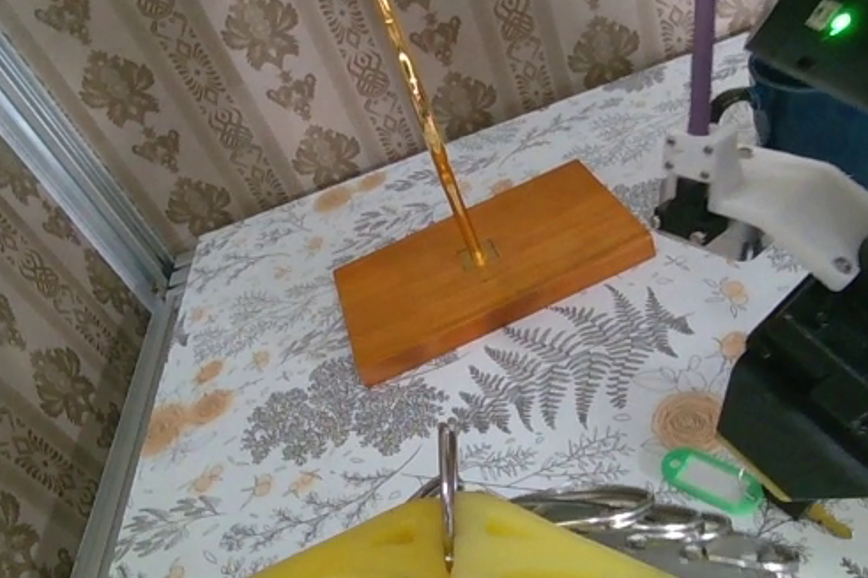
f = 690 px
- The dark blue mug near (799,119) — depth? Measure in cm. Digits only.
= 40.4
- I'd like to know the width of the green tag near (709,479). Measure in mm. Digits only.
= 22
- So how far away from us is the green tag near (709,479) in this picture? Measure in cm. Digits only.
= 33.1
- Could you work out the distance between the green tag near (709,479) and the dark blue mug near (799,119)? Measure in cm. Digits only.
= 22.1
